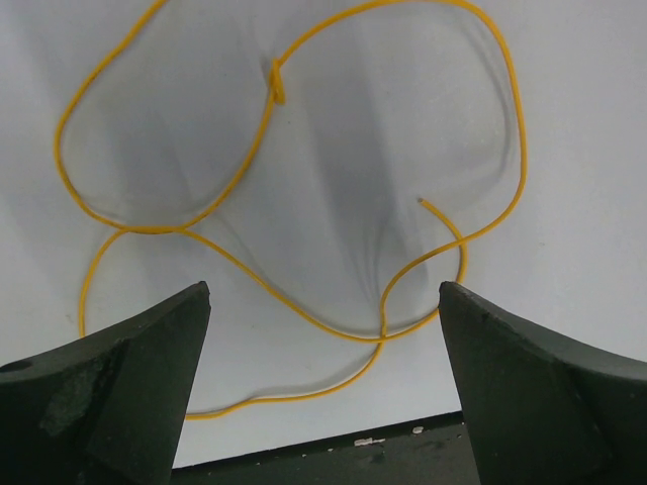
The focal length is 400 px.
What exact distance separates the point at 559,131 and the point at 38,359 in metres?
0.171

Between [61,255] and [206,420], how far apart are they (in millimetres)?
101

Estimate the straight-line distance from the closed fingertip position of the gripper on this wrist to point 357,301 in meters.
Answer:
0.025

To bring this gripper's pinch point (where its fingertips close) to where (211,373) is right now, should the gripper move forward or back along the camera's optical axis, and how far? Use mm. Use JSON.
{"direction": "forward", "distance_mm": 31}

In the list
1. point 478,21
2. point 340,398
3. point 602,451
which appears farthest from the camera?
point 340,398

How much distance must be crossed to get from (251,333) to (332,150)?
87 mm

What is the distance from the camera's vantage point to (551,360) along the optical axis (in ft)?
0.253

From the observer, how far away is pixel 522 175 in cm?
14.9

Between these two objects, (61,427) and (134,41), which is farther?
(134,41)

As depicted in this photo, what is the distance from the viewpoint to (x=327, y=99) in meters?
0.139

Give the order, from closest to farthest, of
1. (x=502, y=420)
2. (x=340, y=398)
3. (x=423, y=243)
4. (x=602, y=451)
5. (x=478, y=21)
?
(x=602, y=451) < (x=502, y=420) < (x=478, y=21) < (x=423, y=243) < (x=340, y=398)

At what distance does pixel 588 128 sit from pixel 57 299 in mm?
223

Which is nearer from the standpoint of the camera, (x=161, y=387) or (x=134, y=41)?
(x=161, y=387)

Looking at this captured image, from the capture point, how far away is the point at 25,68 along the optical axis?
135 mm

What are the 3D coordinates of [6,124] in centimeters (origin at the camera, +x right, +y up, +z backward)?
(-11.6, 4.4, -14.2)

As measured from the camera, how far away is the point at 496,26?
0.131 meters

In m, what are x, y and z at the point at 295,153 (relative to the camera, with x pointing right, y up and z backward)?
(-0.012, 0.034, -0.146)

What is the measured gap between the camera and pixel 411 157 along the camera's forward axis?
14.7cm

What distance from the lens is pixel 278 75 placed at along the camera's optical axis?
0.137 metres

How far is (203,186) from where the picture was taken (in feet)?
0.493

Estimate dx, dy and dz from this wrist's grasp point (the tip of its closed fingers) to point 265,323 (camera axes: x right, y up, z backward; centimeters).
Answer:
(-2.5, -1.6, -2.2)

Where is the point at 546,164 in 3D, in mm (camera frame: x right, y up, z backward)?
(83, 31, -148)

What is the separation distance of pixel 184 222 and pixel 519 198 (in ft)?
0.430

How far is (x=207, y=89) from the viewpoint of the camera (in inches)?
5.44

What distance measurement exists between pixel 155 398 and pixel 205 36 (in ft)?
0.376

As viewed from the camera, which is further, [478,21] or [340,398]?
[340,398]

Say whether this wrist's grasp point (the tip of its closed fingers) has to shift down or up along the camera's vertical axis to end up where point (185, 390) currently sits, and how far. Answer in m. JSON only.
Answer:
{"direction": "down", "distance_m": 0.029}
